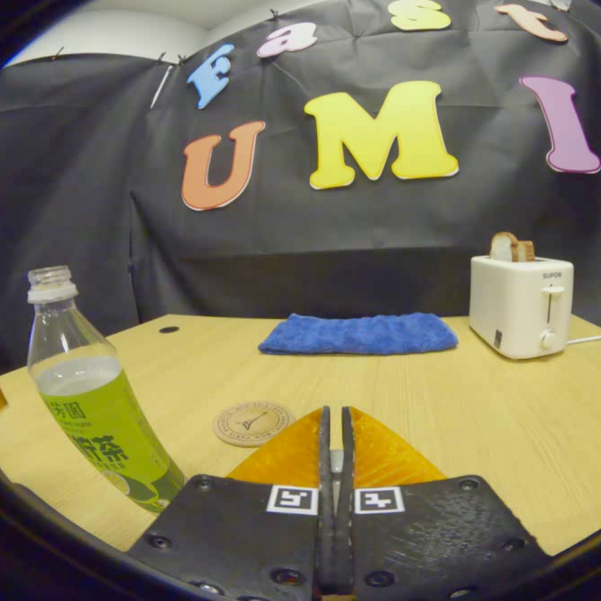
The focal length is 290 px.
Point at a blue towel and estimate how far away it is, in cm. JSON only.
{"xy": [359, 333], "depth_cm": 51.7}
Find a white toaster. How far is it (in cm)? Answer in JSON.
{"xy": [519, 306], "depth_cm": 34.9}
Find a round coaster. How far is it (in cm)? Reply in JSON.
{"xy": [253, 423], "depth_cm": 26.0}
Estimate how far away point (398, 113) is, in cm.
56.0
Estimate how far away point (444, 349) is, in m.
0.45
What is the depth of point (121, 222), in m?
0.82
